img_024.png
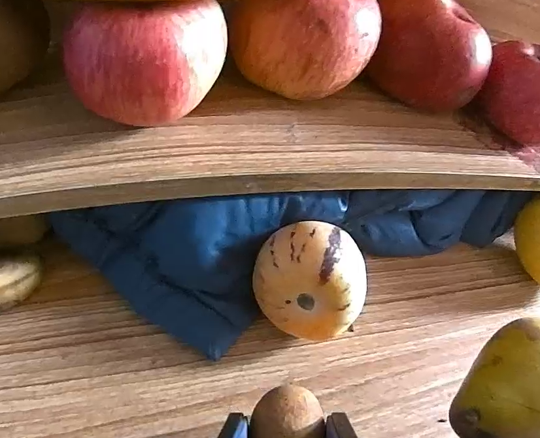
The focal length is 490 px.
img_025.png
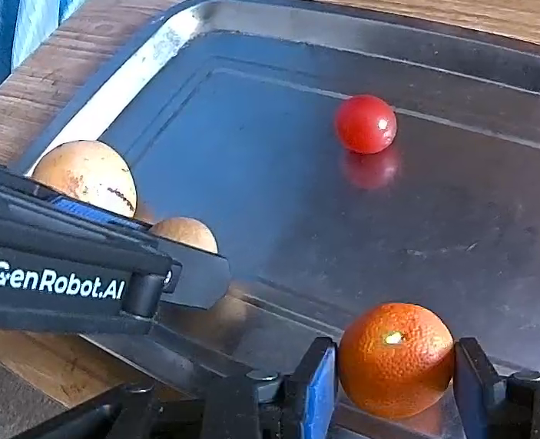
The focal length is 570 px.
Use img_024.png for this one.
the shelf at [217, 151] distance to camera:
19.2 centimeters
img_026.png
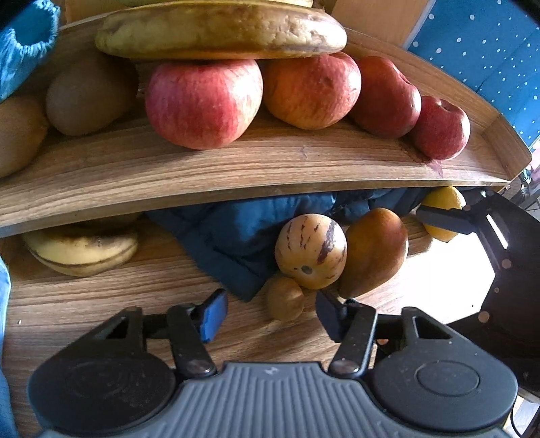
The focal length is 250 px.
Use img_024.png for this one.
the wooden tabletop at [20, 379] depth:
17.8 centimeters
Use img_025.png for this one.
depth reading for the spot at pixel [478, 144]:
23.1 centimeters
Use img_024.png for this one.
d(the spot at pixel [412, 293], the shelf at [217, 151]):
13.4 centimeters
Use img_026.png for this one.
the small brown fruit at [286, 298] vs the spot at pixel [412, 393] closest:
the spot at pixel [412, 393]
